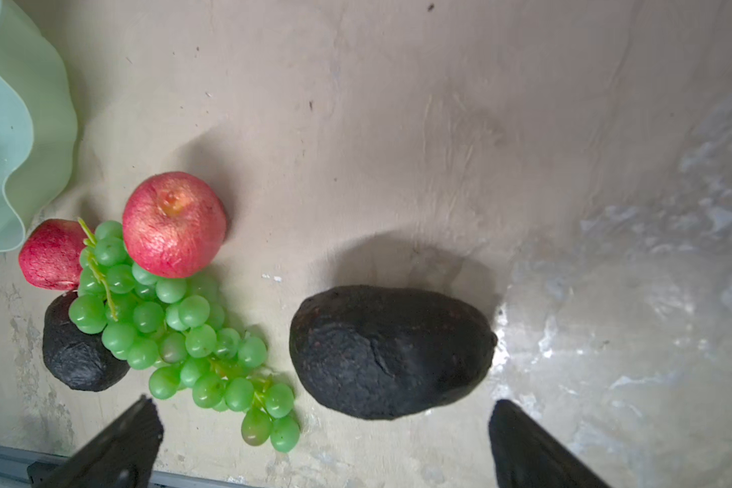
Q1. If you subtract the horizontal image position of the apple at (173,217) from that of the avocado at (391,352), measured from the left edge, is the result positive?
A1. yes

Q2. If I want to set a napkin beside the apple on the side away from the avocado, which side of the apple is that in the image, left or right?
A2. left

